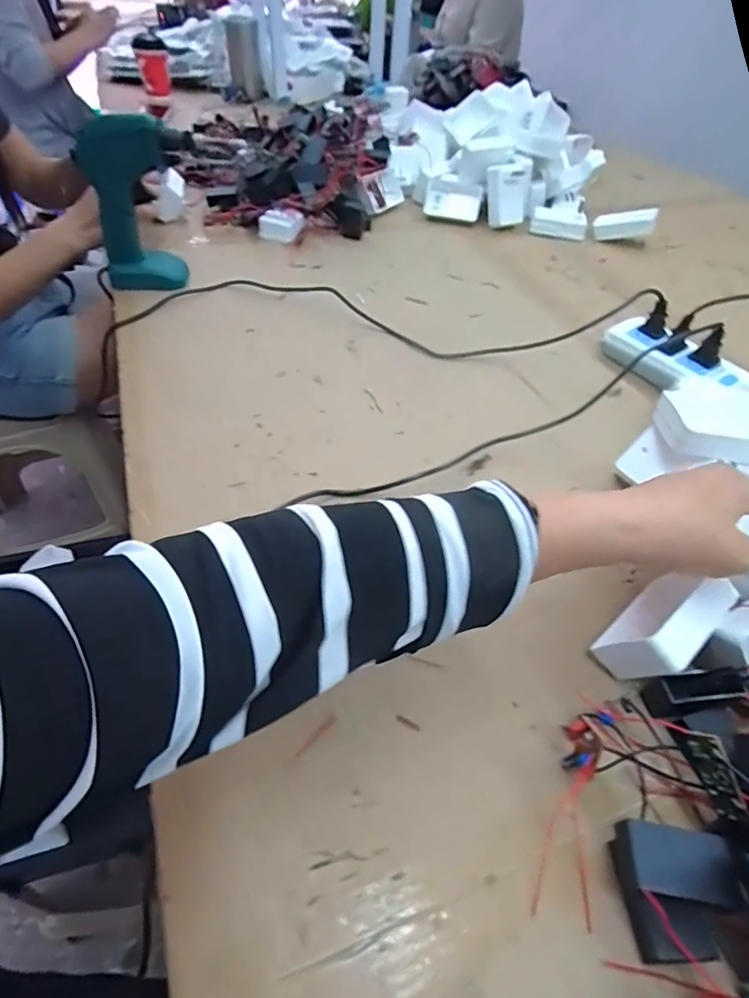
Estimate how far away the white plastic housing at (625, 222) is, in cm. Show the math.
Edges: (591, 230), (657, 221)
True span ≈ 10.7 cm
Span in the image = √((657 − 591)² + (230 − 221)²) = 67 px
Focal length ≈ 520 px
Depth = focal length × true span / span in the image = 520 × 10.7 / 67 = 83.0 cm
